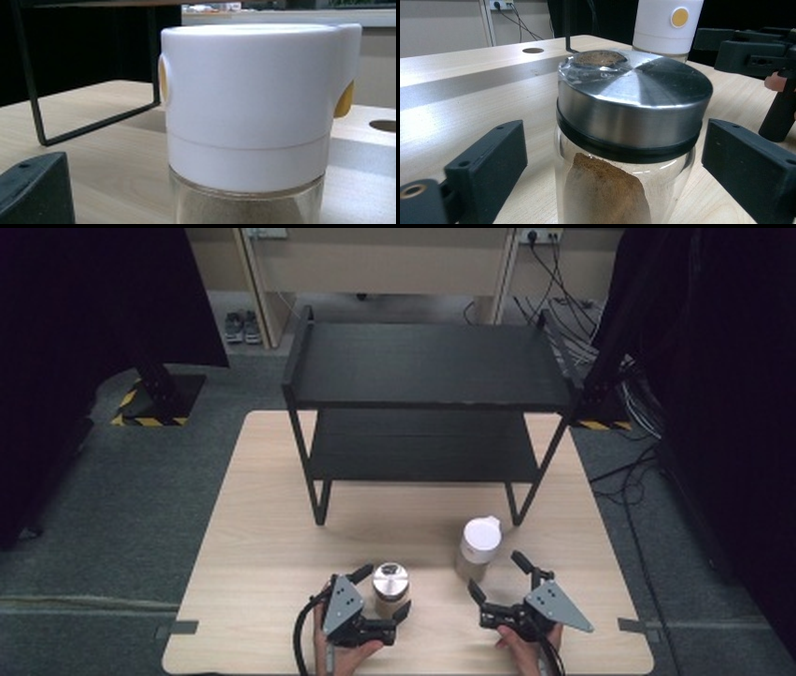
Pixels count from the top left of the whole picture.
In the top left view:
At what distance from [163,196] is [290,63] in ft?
0.696

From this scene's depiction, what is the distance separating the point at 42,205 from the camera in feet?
0.246

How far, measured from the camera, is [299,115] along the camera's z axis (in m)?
0.117

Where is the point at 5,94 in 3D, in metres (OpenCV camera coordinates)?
(-0.647, -0.056, 1.161)

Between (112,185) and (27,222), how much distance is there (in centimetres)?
25.3

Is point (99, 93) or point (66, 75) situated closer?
point (99, 93)

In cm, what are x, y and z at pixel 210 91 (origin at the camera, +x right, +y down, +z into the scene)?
(0.4, -0.7, 11.7)

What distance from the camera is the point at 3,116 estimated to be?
21.45 inches

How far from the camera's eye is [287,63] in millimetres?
110

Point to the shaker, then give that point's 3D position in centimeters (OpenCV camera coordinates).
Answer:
[249,170], at (1.9, 2.1, 12.2)

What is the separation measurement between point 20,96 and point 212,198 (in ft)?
4.056

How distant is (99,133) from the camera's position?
1.480ft

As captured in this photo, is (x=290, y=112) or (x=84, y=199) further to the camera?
(x=84, y=199)

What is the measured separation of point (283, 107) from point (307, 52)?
0.019m

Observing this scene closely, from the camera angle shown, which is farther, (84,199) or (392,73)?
(392,73)

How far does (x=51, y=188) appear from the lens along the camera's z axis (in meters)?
0.079

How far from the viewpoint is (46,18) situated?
1.218 metres

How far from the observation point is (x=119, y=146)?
407mm
